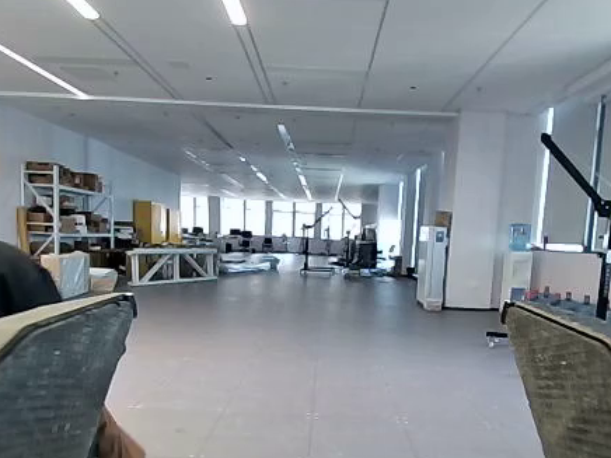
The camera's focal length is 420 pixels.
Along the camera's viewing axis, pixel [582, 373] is 6.7 centimetres out.
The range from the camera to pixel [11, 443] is 5.8 centimetres.
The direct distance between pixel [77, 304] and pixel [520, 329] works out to 9.0 centimetres.
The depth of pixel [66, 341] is 7.4 centimetres.
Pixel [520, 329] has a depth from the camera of 8.8 centimetres.
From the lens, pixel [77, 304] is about 8.1 centimetres away.
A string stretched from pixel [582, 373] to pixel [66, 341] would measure 8.8 centimetres.
